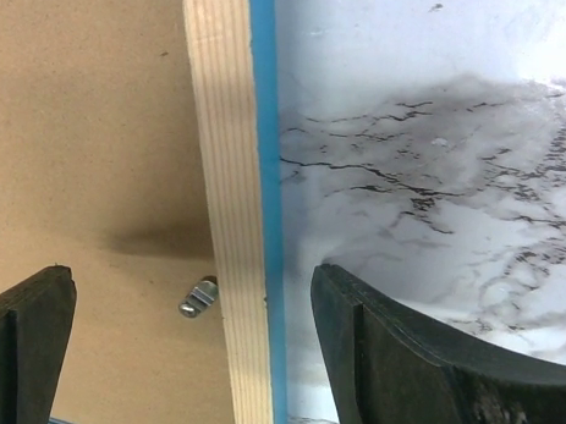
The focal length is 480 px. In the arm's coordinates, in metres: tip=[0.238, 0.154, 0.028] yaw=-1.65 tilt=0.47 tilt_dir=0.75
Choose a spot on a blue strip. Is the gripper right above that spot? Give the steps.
Blue strip: at (262, 55)
Going straight down, the gripper lands at: (206, 255)
Offset right in the picture ≈ 0.018 m
Offset up in the picture ≈ 0.068 m
Picture right, in the arm's axes = (cos(yaw), sin(yaw)) = (cos(-1.65), sin(-1.65)) = (-0.079, -0.997)
Picture up, in the arm's axes = (-sin(yaw), cos(yaw)) = (0.997, -0.079)
Move = offset right × picture right + offset up × picture up = 0.018 × (-0.079, -0.997) + 0.068 × (0.997, -0.079) = (0.066, -0.023) m
Target = tip + move = (0.238, 0.154) + (0.066, -0.023) = (0.304, 0.131) m
Distance to move = √(0.066² + (-0.023)²) = 0.070 m
Lined up (within 0.02 m)? 0.070 ≥ 0.02, so no
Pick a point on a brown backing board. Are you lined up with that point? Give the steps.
Brown backing board: at (6, 110)
Going straight down, the gripper lands at: (206, 255)
Offset right in the picture ≈ -0.070 m
Offset up in the picture ≈ 0.042 m
Picture right, in the arm's axes = (cos(yaw), sin(yaw)) = (cos(-1.65), sin(-1.65)) = (-0.079, -0.997)
Picture up, in the arm's axes = (-sin(yaw), cos(yaw)) = (0.997, -0.079)
Move = offset right × picture right + offset up × picture up = -0.070 × (-0.079, -0.997) + 0.042 × (0.997, -0.079) = (0.047, 0.066) m
Target = tip + move = (0.238, 0.154) + (0.047, 0.066) = (0.285, 0.220) m
Distance to move = √(0.047² + 0.066²) = 0.081 m
Lined up (within 0.02 m)? 0.081 ≥ 0.02, so no
